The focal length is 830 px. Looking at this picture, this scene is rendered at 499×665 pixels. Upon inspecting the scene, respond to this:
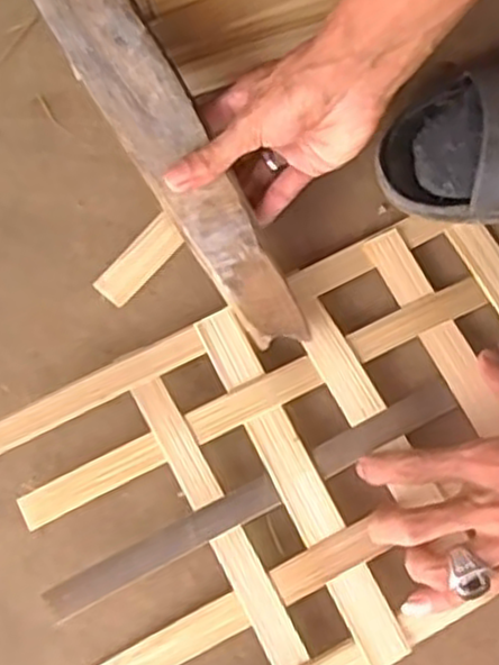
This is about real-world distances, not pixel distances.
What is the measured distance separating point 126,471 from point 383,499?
15.3 cm

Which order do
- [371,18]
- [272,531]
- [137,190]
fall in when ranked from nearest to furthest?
[371,18] < [272,531] < [137,190]

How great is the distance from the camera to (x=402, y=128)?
0.540 m

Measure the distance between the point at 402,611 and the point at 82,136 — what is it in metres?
0.375

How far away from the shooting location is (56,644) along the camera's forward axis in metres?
0.492

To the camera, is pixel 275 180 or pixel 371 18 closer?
pixel 371 18

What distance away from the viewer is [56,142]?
1.922ft

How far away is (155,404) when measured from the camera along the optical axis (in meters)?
0.507

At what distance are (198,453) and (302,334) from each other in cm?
9.5

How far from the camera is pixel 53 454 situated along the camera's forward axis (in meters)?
0.521

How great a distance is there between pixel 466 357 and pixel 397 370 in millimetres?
44

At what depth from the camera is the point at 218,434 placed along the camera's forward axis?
1.647 feet

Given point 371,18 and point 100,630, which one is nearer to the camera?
point 371,18

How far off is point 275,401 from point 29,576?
17.6cm

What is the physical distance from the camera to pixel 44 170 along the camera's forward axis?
58.0cm

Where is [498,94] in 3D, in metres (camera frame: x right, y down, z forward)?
(0.161, -0.154, 0.517)

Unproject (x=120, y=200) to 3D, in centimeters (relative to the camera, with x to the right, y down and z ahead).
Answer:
(-8.7, -9.0, 56.7)

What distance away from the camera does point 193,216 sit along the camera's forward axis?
0.516 meters

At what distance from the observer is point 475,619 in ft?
1.552

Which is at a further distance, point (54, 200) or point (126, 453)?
point (54, 200)

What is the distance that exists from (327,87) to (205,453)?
0.737 ft

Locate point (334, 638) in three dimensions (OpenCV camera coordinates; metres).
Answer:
(0.048, 0.170, 0.465)

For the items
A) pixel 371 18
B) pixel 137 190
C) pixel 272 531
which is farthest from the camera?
pixel 137 190
